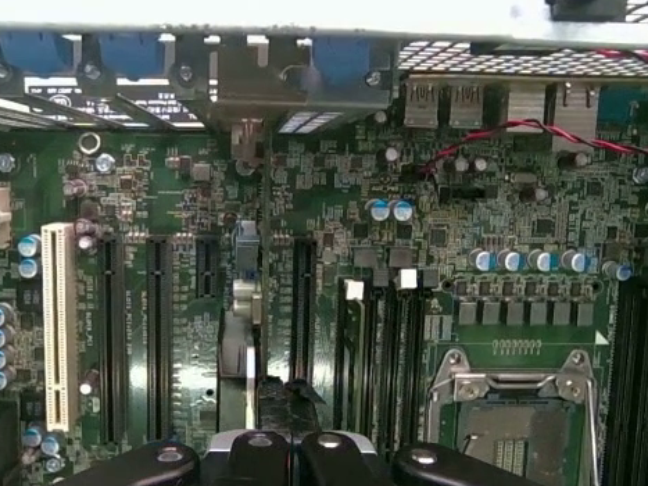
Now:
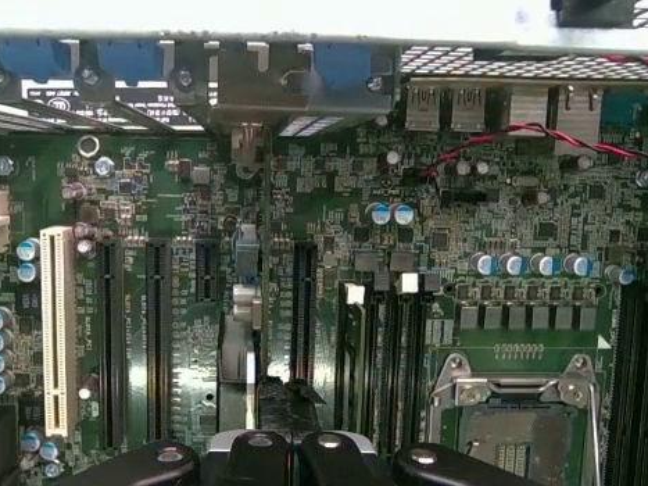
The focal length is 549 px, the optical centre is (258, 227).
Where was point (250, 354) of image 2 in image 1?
[250, 349]
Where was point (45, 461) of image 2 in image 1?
[46, 456]
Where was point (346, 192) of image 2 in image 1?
[345, 188]
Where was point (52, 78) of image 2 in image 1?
[53, 74]
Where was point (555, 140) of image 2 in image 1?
[553, 137]
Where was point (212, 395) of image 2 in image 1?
[213, 390]
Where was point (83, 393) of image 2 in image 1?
[84, 389]
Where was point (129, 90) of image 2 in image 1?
[131, 87]
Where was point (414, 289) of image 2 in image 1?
[413, 285]
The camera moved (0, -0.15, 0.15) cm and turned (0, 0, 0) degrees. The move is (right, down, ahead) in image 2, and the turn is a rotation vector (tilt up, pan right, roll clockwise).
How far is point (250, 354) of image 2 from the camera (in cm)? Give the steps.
Match in image 1: (250, 349)
Lens distortion: small
With the camera's turn undone = (250, 349) rotated by (0, 0, 0) degrees = (250, 349)
Disparity in y = 349 - 354 = -5 px, too small to triangulate
Depth by eye ≈ 16.7 cm
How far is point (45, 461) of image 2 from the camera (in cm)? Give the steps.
Match in image 1: (46, 456)
Lens distortion: small
With the camera's turn undone = (46, 456) rotated by (0, 0, 0) degrees = (46, 456)
Disparity in y = 456 - 461 = -5 px, too small to triangulate
Depth by eye ≈ 23.7 cm
